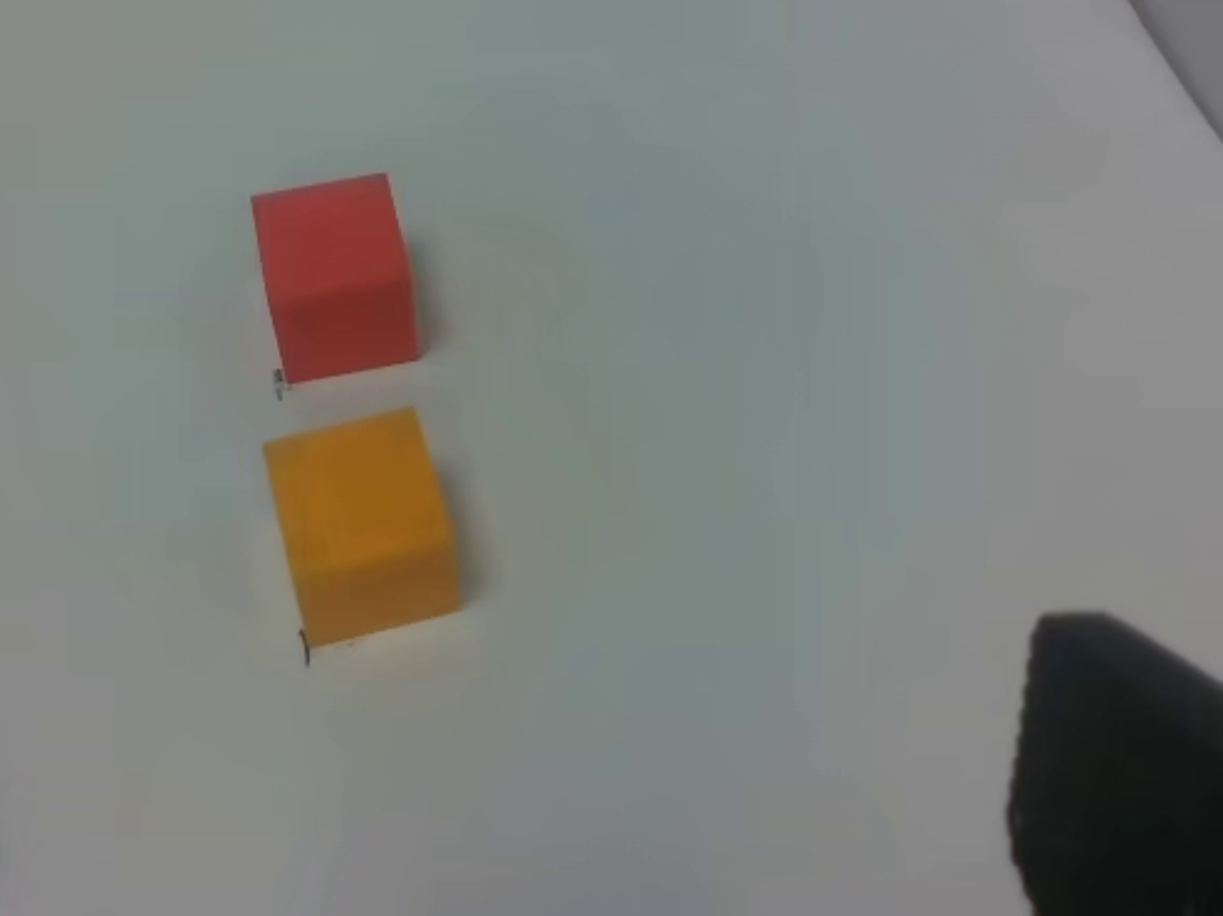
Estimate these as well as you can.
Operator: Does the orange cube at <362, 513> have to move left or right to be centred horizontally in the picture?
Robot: right
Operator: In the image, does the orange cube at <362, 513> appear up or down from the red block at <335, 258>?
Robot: down
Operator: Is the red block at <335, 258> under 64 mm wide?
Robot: Yes.
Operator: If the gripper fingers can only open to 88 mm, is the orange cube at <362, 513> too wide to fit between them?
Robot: No.
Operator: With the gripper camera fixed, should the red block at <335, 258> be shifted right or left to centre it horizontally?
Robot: right
